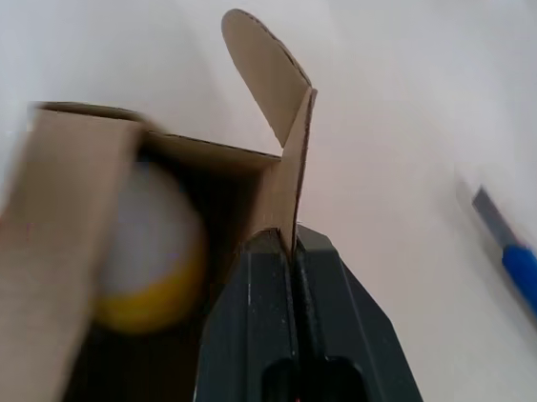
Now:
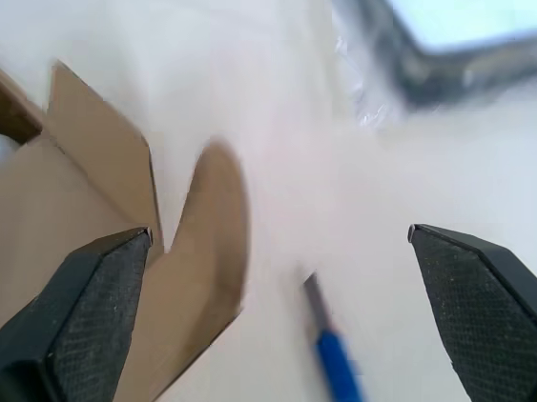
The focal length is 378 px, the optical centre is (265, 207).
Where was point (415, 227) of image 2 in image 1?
on the gripper
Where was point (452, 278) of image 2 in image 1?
on the gripper
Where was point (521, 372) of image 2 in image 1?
on the gripper
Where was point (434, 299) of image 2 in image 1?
on the gripper
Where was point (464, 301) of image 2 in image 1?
on the gripper
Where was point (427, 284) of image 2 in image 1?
on the gripper
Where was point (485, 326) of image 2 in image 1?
on the gripper
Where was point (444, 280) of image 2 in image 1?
on the gripper
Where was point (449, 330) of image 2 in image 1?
on the gripper
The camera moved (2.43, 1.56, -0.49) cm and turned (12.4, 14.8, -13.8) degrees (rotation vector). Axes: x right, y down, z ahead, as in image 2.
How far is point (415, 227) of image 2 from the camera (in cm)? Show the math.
In image 1: it moves with the camera, so can't triangulate
Depth by eye ≈ 10.2 cm
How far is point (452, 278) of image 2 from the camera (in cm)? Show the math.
In image 1: it moves with the camera, so can't triangulate
Depth by eye ≈ 8.1 cm
